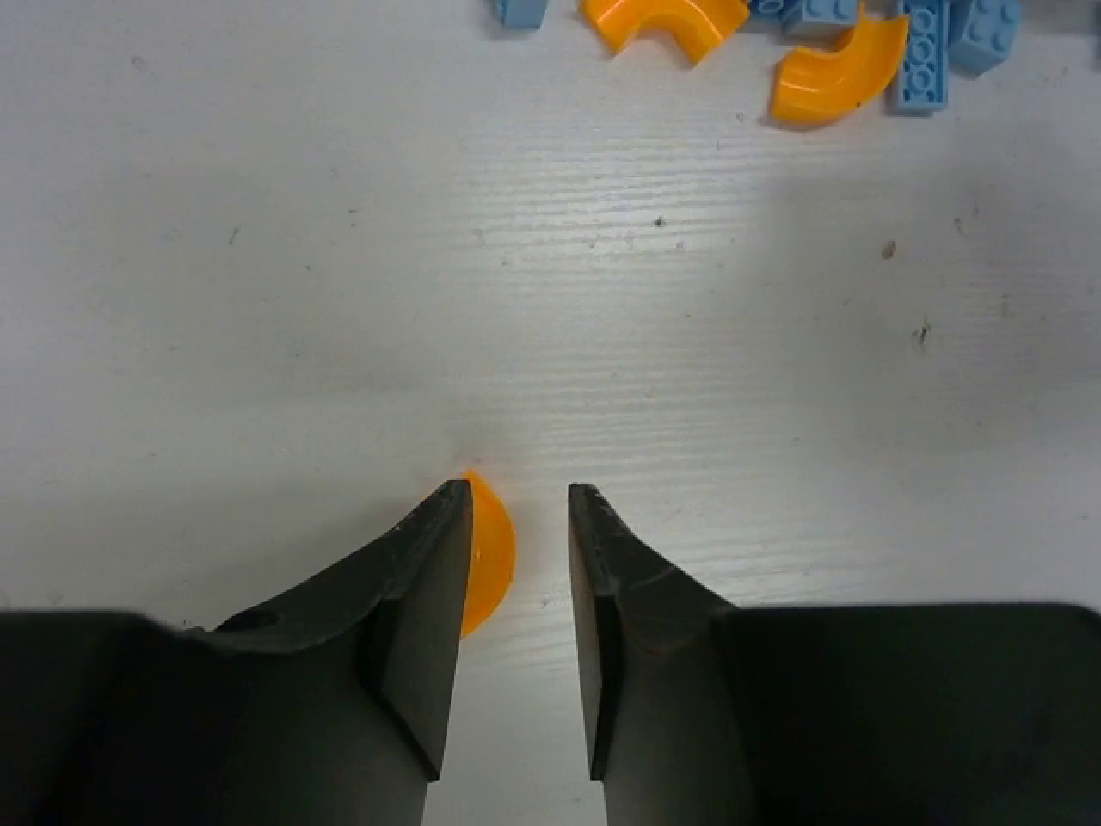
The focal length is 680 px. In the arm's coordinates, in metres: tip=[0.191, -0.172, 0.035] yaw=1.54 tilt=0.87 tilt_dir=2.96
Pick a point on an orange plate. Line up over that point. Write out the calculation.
Orange plate: at (494, 541)
Spot straight below the gripper: (512, 478)
Error right in the picture ≈ -0.006 m
Error up in the picture ≈ -0.014 m
Picture right, in the arm's axes = (cos(yaw), sin(yaw)) = (cos(1.54), sin(1.54)) = (0.031, 1.000)
Picture up, in the arm's axes = (-sin(yaw), cos(yaw)) = (-1.000, 0.031)
Move = error right · picture right + error up · picture up = -0.006 · (0.031, 1.000) + (-0.014) · (-1.000, 0.031) = (0.014, -0.006) m
Goal = tip + move = (0.191, -0.172) + (0.014, -0.006) = (0.205, -0.178) m
Distance to move = √(0.014² + (-0.006)²) = 0.015 m
Lined up already (within 0.02 m)? 0.015 < 0.02, so yes
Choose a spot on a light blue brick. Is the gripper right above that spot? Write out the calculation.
Light blue brick: at (984, 24)
Spot straight below the gripper: (512, 478)
Error right in the picture ≈ 0.134 m
Error up in the picture ≈ 0.126 m
Picture right, in the arm's axes = (cos(yaw), sin(yaw)) = (cos(1.54), sin(1.54)) = (0.031, 1.000)
Picture up, in the arm's axes = (-sin(yaw), cos(yaw)) = (-1.000, 0.031)
Move = error right · picture right + error up · picture up = 0.134 · (0.031, 1.000) + 0.126 · (-1.000, 0.031) = (-0.122, 0.138) m
Goal = tip + move = (0.191, -0.172) + (-0.122, 0.138) = (0.069, -0.034) m
Distance to move = √((-0.122)² + 0.138²) = 0.184 m
Lined up (within 0.02 m)? 0.184 ≥ 0.02, so no
